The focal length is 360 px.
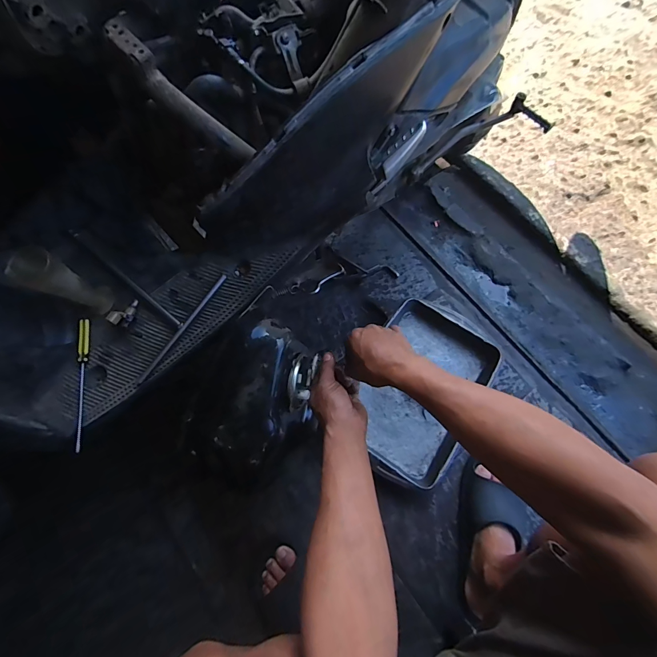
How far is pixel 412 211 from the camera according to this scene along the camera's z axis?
3.207ft

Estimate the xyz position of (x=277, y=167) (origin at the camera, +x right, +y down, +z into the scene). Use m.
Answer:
(-0.061, -0.193, 0.426)

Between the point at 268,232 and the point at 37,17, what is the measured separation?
31.8 cm

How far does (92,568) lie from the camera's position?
2.072 feet

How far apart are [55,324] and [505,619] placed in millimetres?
701

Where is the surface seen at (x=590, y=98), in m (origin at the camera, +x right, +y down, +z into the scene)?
(0.816, -0.717, 1.109)

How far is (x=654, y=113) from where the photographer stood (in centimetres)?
108.5

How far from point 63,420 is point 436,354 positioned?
0.683 m

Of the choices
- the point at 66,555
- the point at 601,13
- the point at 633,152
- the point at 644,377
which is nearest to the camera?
the point at 66,555

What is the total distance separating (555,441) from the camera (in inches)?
12.54

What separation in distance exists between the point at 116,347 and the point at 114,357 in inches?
0.62

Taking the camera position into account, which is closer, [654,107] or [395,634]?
[395,634]

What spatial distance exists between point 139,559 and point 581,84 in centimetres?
171.6

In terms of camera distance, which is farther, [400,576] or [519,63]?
[519,63]

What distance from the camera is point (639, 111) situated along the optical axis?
1077mm

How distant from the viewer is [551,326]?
856 mm

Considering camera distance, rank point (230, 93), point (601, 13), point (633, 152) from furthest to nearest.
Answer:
point (601, 13) → point (633, 152) → point (230, 93)

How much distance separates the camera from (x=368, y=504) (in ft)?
1.387

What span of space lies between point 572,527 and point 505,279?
703mm

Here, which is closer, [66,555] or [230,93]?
[230,93]

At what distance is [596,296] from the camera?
900 mm

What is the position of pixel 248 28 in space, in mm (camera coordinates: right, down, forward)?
(-93, -348, 413)

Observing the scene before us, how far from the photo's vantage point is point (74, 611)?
59.8 centimetres
